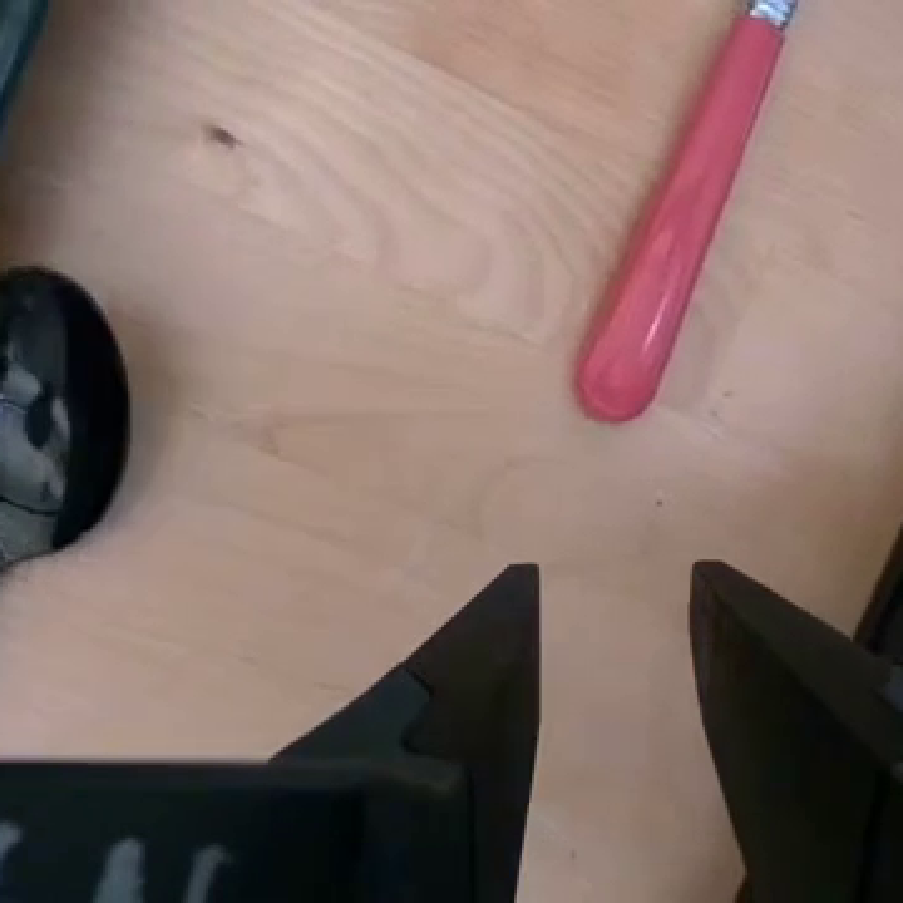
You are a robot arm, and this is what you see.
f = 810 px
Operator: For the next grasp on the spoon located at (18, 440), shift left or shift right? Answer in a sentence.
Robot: The spoon located at (18, 440) is positioned to the gripper's left.
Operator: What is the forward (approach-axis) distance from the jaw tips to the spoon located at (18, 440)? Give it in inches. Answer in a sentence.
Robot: Ignoring sideways offset, the spoon located at (18, 440) is ahead of the fingertips along the approach axis by 1.9 in.
